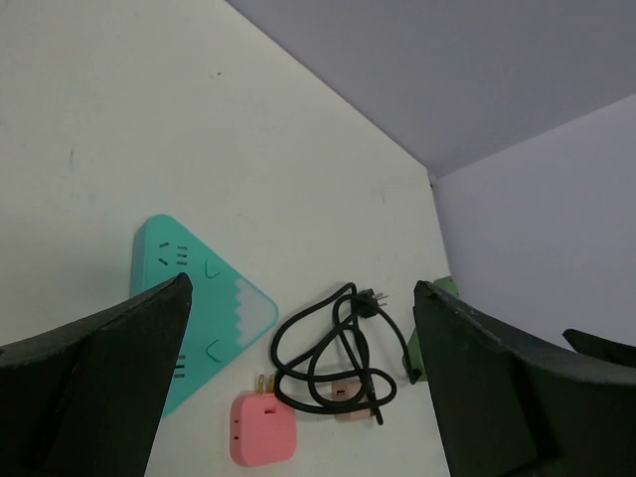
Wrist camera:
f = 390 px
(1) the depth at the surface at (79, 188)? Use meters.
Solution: 0.293 m
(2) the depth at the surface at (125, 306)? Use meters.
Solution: 0.109 m
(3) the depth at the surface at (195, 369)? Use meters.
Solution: 0.281 m
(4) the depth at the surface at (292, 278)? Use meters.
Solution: 0.447 m
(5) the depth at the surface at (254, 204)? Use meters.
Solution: 0.436 m
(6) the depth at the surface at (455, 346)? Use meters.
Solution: 0.103 m
